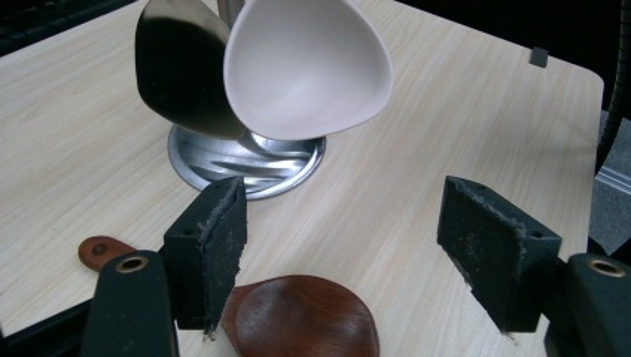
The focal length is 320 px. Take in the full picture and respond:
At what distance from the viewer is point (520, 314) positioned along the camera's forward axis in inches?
2.81

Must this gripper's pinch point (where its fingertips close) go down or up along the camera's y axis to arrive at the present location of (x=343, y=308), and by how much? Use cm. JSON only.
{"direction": "down", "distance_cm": 7.7}

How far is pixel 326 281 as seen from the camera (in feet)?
0.72

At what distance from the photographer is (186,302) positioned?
0.234 feet

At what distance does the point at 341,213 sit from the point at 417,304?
90 millimetres

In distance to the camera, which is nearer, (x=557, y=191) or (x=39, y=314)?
(x=39, y=314)

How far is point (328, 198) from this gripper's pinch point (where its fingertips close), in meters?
0.17

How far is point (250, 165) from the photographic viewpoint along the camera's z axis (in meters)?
0.29

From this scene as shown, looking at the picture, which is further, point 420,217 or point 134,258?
point 420,217

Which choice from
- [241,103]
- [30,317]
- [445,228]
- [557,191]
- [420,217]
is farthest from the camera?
[557,191]

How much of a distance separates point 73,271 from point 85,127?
14.9cm

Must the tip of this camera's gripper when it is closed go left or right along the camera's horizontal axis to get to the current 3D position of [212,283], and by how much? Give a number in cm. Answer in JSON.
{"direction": "left", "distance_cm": 3.3}

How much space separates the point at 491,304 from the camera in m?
0.08

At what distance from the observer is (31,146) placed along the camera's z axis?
28.7 centimetres

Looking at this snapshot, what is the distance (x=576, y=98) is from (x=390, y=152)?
271 millimetres

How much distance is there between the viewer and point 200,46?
17.4 cm

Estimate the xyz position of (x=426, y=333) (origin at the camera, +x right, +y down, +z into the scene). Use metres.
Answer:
(0.076, 0.106, 0.220)

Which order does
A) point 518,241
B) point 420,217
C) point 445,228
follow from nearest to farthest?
point 518,241, point 445,228, point 420,217

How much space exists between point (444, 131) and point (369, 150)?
90 millimetres

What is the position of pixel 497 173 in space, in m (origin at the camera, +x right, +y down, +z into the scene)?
(0.177, -0.005, 0.313)

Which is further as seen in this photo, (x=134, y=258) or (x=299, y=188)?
(x=299, y=188)

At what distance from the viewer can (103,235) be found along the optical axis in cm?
24.3

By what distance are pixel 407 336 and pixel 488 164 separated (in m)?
0.19

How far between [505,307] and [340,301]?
0.500ft

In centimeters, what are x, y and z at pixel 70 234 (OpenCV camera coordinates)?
(-18.4, 4.2, 24.1)

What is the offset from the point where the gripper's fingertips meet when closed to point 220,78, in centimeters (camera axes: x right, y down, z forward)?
(-6.3, -6.4, 6.9)

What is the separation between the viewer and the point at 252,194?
271 millimetres
